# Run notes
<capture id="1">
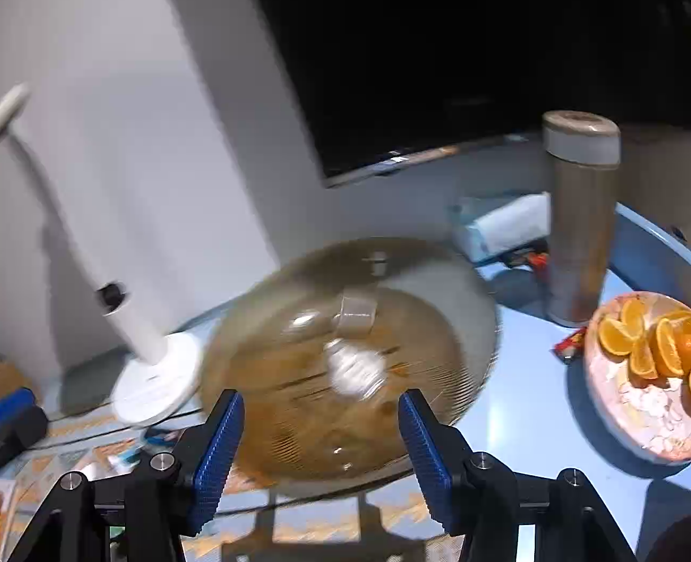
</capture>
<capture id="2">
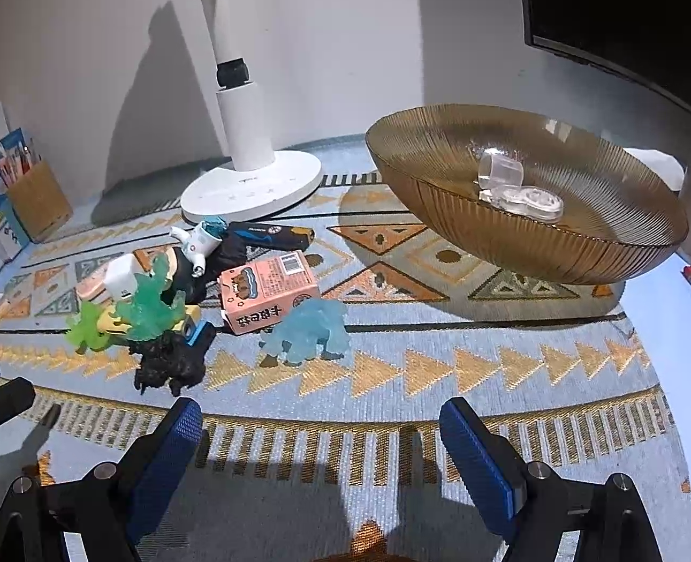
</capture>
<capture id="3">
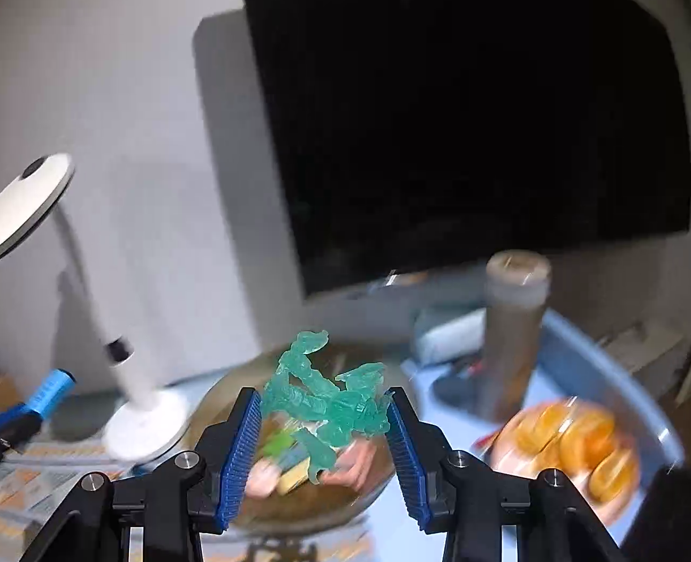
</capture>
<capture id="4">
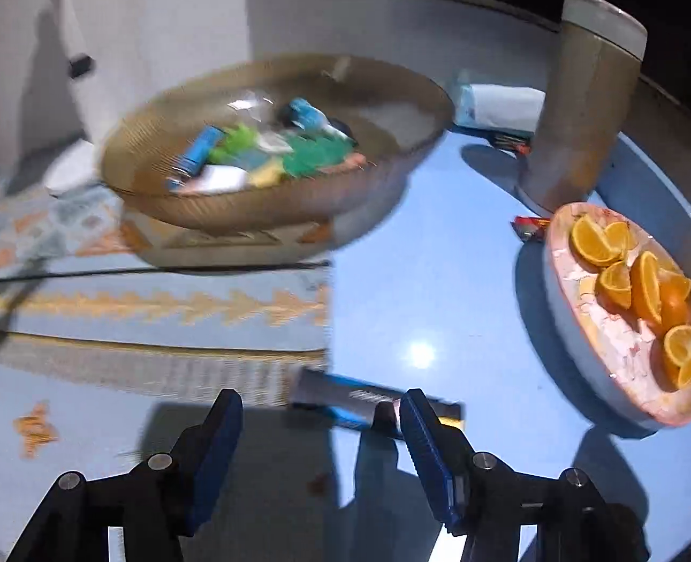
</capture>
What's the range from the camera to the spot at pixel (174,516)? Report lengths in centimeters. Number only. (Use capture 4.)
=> 5.3
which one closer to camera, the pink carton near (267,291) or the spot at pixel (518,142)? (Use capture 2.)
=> pink carton near (267,291)
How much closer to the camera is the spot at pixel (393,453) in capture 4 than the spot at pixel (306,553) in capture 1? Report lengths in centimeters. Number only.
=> 4.7
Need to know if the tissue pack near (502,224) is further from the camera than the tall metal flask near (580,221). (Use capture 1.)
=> yes
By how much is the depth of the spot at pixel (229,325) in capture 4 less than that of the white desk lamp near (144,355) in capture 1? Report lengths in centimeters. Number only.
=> 20.7
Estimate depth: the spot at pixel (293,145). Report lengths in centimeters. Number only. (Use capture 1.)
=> 36.5
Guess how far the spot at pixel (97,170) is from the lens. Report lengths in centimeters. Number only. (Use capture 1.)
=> 31.8
